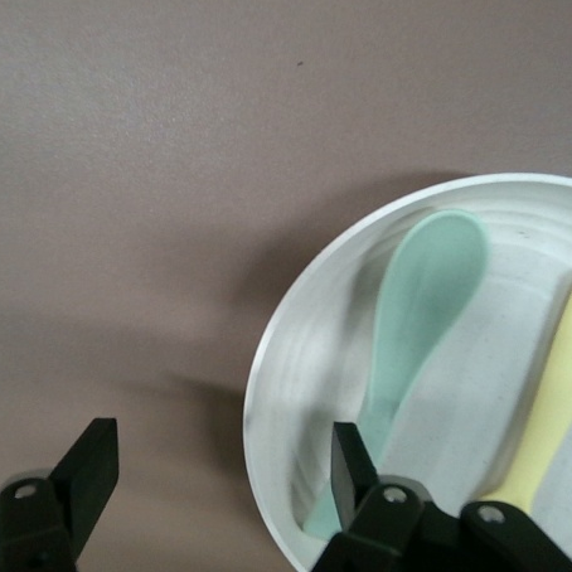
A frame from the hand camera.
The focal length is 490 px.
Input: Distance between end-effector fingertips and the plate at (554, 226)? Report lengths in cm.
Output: My estimate: 16.3 centimeters.
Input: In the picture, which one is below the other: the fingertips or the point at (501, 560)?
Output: In the picture, the point at (501, 560) is below the fingertips.
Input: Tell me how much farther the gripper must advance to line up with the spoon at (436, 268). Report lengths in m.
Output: That'd be 0.034 meters.
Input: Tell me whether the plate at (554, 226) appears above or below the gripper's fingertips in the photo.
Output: The plate at (554, 226) appears above the gripper's fingertips in the photo.
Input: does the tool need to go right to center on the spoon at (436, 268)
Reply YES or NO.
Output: YES
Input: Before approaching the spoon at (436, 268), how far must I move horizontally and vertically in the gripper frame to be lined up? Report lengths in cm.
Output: You'd move 8.2 centimeters to the right and 6.2 centimeters up.
